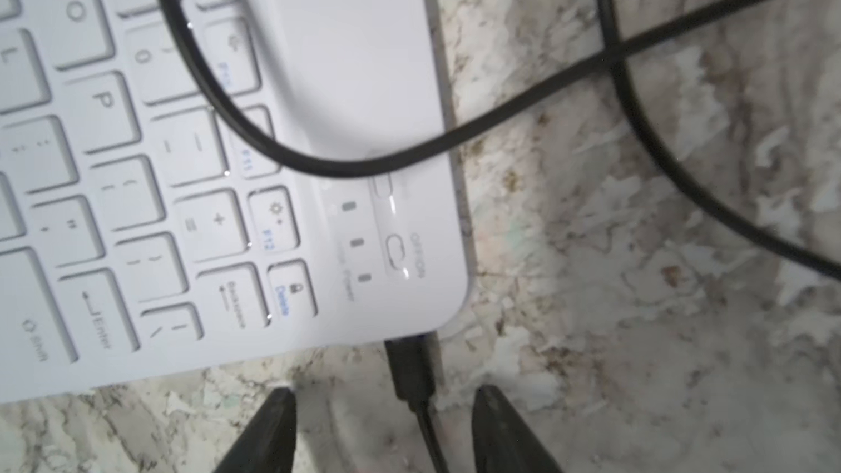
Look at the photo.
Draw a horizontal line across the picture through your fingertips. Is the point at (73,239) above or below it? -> In the picture, the point at (73,239) is above the fingertips.
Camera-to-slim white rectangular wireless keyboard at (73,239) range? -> Estimated at 4 inches.
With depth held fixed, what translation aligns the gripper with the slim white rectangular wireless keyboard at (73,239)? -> Adjust 3 inches to the left and 2 inches up.
